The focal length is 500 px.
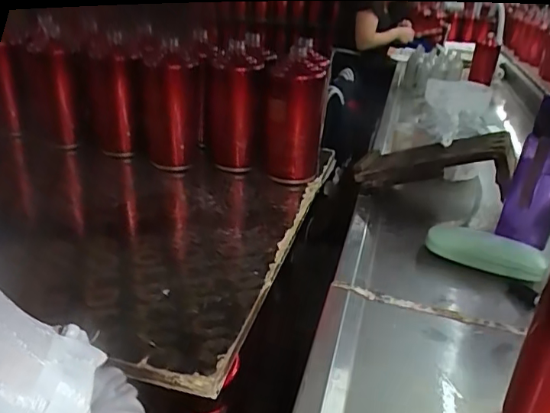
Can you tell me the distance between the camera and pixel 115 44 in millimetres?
807

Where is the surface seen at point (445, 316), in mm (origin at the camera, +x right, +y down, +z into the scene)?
(200, 129, 583)

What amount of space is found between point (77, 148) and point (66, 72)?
0.133 metres

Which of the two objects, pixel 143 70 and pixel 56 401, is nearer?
pixel 56 401

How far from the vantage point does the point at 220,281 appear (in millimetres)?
515

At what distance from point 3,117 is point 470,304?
2.827 ft

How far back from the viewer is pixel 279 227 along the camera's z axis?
63.6 centimetres

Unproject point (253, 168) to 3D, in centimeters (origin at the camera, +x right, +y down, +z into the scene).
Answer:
(-3.4, -6.1, 80.3)

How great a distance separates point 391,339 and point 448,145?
0.438 m

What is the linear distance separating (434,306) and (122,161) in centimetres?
55.8

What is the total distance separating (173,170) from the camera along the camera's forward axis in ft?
2.659

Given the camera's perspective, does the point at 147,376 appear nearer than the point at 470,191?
Yes

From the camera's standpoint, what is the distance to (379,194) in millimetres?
848

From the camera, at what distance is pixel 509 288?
2.110 feet

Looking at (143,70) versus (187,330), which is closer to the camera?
(187,330)

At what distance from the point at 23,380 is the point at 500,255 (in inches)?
23.78

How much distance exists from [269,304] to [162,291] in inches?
14.16

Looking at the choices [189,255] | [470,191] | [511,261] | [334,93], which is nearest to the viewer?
[189,255]

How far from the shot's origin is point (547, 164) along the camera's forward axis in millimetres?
694

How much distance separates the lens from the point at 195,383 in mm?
395

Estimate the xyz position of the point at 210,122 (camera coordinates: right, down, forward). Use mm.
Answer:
(-108, -140, 830)

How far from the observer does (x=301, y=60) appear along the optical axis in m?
0.775

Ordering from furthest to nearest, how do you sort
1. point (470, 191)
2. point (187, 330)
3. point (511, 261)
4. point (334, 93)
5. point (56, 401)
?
point (334, 93) > point (470, 191) > point (511, 261) > point (187, 330) > point (56, 401)
